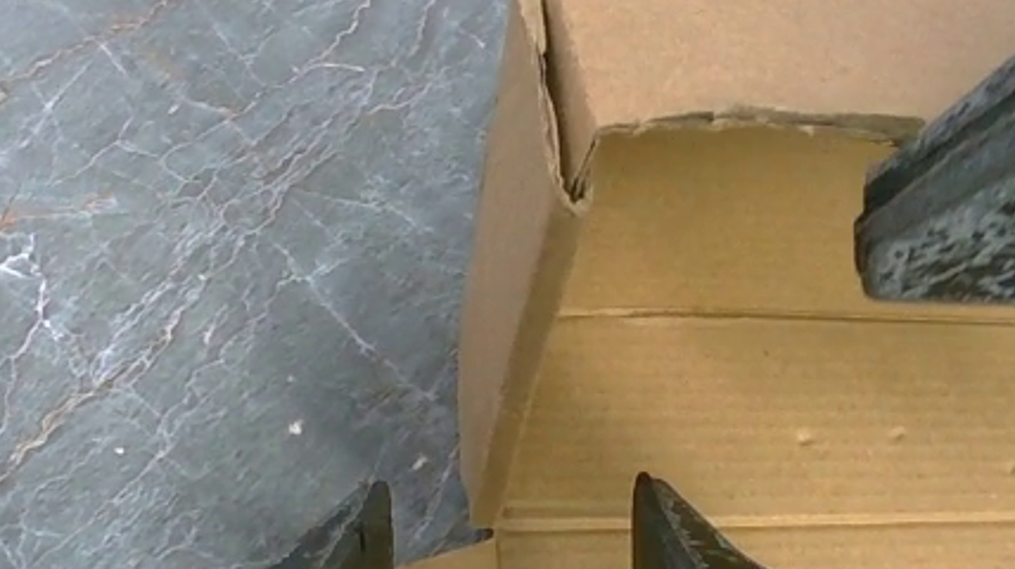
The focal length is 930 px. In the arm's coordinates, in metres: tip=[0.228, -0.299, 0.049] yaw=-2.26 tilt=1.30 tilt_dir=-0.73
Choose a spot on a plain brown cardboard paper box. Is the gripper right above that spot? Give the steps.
Plain brown cardboard paper box: pixel (992, 482)
Going straight down, the gripper lands at: (485, 563)
Error right in the image: about 0.114 m
Error up in the image: about 0.022 m
Image right, in the arm's axes = (cos(yaw), sin(yaw)) = (cos(-2.26), sin(-2.26)) = (-0.636, -0.772)
Image up, in the arm's axes = (-sin(yaw), cos(yaw)) = (0.772, -0.636)
Move = error right * image right + error up * image up = 0.114 * (-0.636, -0.772) + 0.022 * (0.772, -0.636) = (-0.056, -0.102) m
New position = tip + move = (0.228, -0.299) + (-0.056, -0.102) = (0.172, -0.401) m
Length of the move = sqrt((-0.056)^2 + (-0.102)^2) = 0.116 m
Lined up (within 0.02 m)? 0.116 >= 0.02, so no
